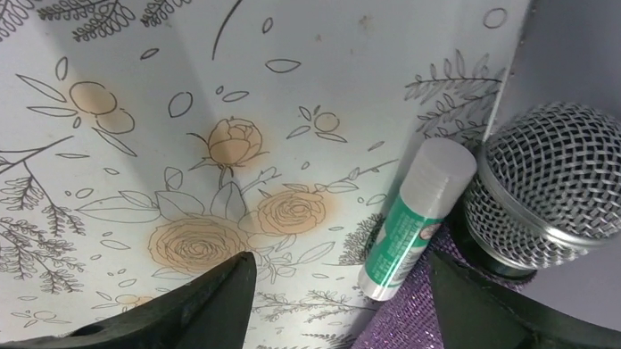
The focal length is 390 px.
1. How far does the TCP still need to travel forward to reach the level of the glue stick at (x=412, y=222)? I need it in mm. Just the number.
6
2. is the glue stick at (x=412, y=222) on the gripper's right side
True or false?
True
